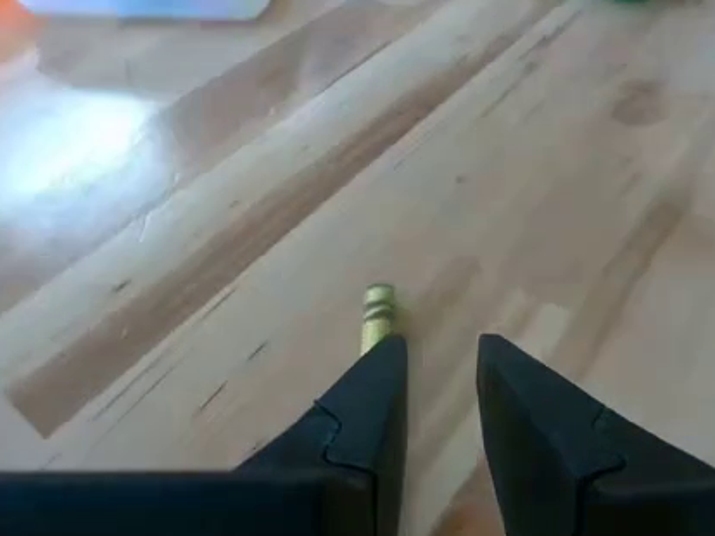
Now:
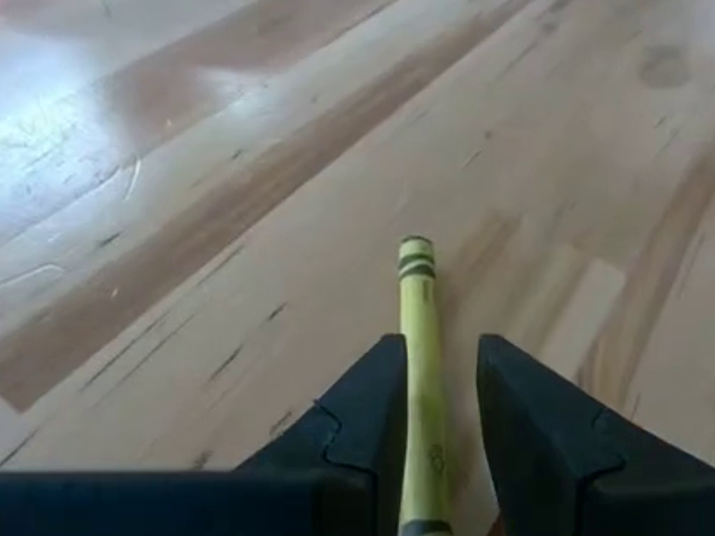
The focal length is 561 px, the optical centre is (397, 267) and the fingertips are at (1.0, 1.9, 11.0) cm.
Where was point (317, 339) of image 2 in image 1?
[290, 376]
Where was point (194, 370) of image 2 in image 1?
[185, 404]
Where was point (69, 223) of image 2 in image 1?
[90, 271]
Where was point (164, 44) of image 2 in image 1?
[179, 96]
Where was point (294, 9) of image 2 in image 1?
[294, 58]
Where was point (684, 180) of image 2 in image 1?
[641, 221]
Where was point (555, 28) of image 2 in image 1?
[537, 67]
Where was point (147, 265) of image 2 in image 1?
[152, 309]
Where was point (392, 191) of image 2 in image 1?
[367, 238]
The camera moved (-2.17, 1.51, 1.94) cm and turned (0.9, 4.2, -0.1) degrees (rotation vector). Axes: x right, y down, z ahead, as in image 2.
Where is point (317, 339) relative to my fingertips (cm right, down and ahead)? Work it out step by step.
In image 1: (290, 376)
Lens distortion: small
Corrected for the turn = (290, 376) rotated by (-0.9, -4.2, 0.1) degrees = (246, 387)
Shift in x = 246 - 317 = -71 px
Pixels from centre = 246 - 397 = -151 px
Depth = (focal length × move right - pixels from centre × move ahead) / shift = (561 × (-2.17) - (-151) × 1.94) / (-71) = (-1217.37 - (-292.94)) / (-71) = -924.43 / (-71) = 13.0 cm
Right of the camera = (x - centre x) × depth / focal length = (317 - 397) × 13.0 / 561 = -1.9 cm
Down from the camera = (y - centre y) × depth / focal length = (339 - 267) × 13.0 / 561 = 1.7 cm
Offset = (right, down, depth) - fingertips = (-1.9, 1.7, 13.0) - (1.0, 1.9, 11.0) = (-2.9, -0.2, 2.0) cm
Between the fingers? no
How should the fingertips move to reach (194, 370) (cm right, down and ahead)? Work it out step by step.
In image 1: (185, 404)
Lens distortion: small
Corrected for the turn = (185, 404) rotated by (-0.9, -4.2, 0.1) degrees = (135, 417)
Shift in x = 135 - 194 = -59 px
Pixels from centre = 135 - 397 = -262 px
Depth = (focal length × move right - pixels from centre × move ahead) / shift = (561 × (-2.17) - (-262) × 1.94) / (-59) = (-1217.37 - (-508.28)) / (-59) = -709.09 / (-59) = 12.0 cm
Right of the camera = (x - centre x) × depth / focal length = (194 - 397) × 12.0 / 561 = -4.3 cm
Down from the camera = (y - centre y) × depth / focal length = (370 - 267) × 12.0 / 561 = 2.2 cm
Offset = (right, down, depth) - fingertips = (-4.3, 2.2, 12.0) - (1.0, 1.9, 11.0) = (-5.3, 0.3, 1.0) cm
Between the fingers? no
